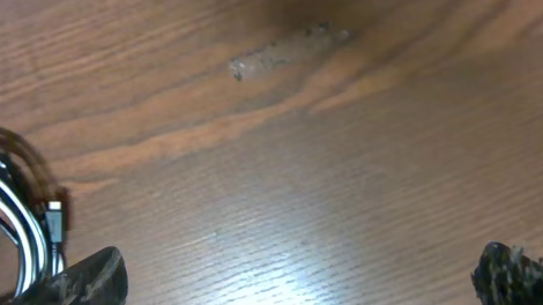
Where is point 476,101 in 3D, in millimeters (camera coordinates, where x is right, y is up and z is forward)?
(136, 34, 239)

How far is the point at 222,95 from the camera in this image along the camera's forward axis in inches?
10.04

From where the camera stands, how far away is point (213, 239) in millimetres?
259

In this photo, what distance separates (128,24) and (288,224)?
0.174m

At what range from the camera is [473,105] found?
239mm

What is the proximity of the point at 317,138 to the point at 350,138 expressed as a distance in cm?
2.2

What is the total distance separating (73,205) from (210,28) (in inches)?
6.08

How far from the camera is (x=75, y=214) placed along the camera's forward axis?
267mm

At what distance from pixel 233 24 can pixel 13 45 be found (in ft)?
0.506

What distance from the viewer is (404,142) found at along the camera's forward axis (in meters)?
0.244

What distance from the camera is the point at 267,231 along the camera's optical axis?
10.05 inches

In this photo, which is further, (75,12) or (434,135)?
(75,12)

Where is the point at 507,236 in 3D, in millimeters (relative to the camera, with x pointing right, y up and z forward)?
(158, -56, 240)

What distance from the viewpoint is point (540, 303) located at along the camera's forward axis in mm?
72

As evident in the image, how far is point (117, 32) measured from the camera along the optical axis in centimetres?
26.1

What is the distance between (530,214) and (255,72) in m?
0.207

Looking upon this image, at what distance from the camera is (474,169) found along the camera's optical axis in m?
0.241

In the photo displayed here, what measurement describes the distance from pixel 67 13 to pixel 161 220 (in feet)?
0.510

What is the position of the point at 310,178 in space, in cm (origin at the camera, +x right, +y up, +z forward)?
(2.6, -1.7, 25.1)

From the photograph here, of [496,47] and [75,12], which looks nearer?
[496,47]
